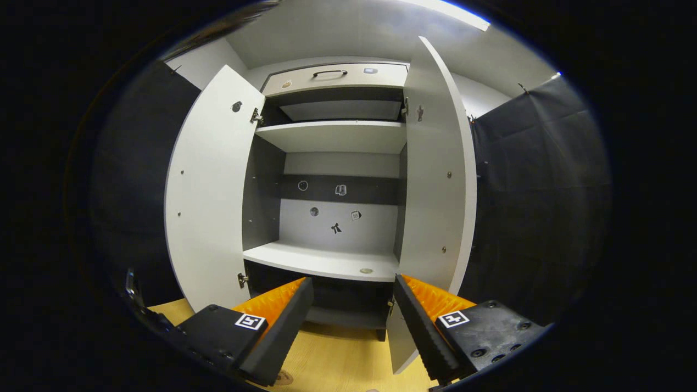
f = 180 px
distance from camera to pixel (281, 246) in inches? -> About 23.9 in
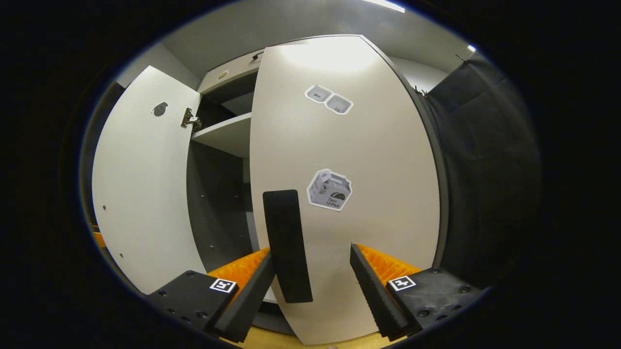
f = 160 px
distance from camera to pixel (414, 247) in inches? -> About 5.8 in
